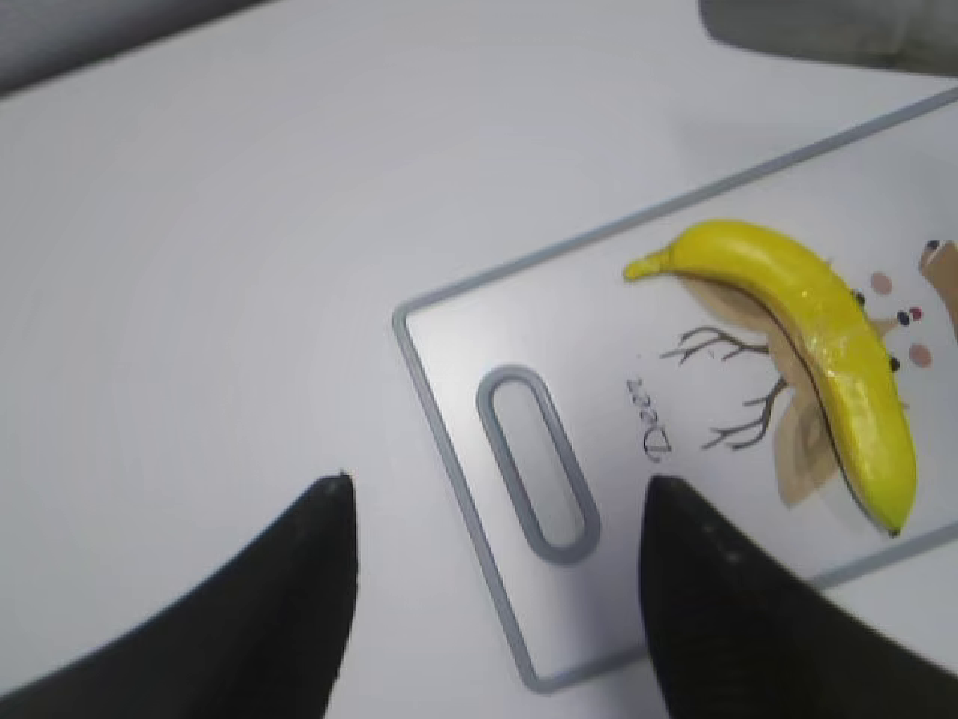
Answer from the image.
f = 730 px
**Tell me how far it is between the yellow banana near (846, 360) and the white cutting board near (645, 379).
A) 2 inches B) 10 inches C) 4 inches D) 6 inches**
C

